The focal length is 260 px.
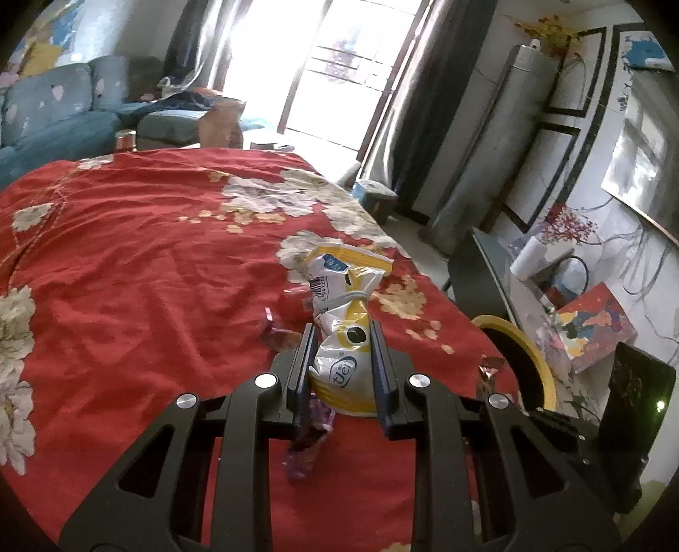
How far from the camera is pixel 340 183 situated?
1158 millimetres

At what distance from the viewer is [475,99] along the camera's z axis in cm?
148.1

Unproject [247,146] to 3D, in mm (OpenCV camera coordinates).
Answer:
(-444, -595, 1102)

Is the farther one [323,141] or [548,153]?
[323,141]

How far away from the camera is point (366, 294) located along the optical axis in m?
0.14

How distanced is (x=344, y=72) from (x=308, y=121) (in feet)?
1.88

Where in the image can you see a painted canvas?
(594,331)

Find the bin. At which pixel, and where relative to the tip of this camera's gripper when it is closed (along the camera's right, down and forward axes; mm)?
[531,361], offset (433, 171, 318)

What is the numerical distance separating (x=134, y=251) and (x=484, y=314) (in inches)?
42.04

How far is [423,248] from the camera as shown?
1.83 m

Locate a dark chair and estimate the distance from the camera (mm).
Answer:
[484, 272], 1009 mm

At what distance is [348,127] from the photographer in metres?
2.08

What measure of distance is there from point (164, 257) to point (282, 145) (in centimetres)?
102.6

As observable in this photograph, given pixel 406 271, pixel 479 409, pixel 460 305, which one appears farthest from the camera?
pixel 460 305

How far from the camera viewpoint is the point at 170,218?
0.941 ft

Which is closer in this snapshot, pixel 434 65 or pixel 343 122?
pixel 434 65

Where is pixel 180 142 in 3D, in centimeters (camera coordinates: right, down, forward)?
(-97.4, -78.1, 124.1)

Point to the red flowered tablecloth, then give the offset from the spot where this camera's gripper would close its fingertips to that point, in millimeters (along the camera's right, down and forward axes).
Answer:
(149, 272), offset (-193, -33, 84)

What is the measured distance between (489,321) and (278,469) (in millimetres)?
496

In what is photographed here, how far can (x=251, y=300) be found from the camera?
0.25 metres

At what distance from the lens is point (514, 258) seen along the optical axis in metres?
1.11
